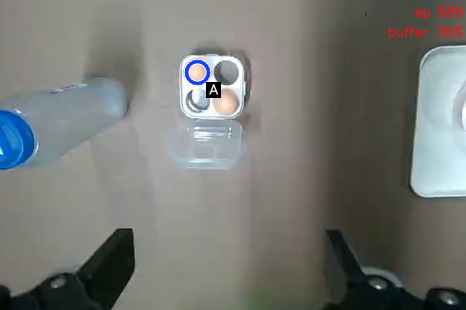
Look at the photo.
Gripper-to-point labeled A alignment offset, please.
Jog 77 mm left and 95 mm up.

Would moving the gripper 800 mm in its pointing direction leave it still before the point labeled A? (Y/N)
N

